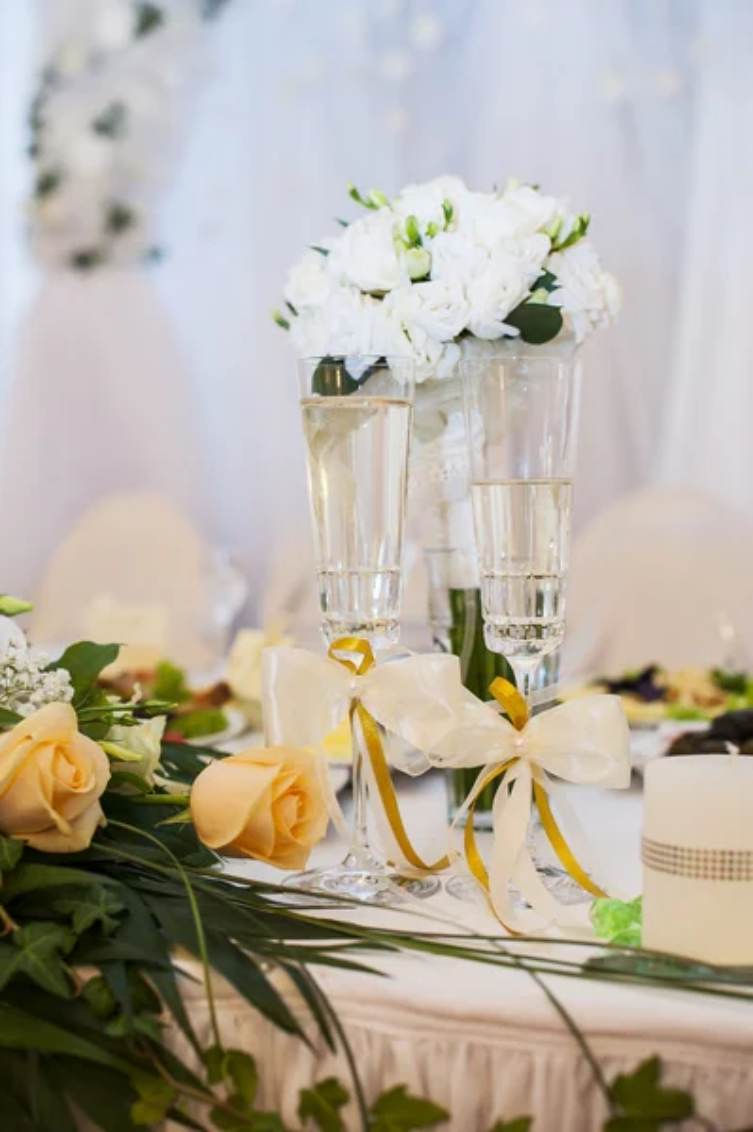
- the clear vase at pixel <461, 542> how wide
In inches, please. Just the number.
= 3.7
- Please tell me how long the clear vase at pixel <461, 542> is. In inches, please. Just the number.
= 10.2
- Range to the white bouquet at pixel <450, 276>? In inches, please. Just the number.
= 41.1
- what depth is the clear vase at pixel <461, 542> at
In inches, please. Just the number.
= 44.7
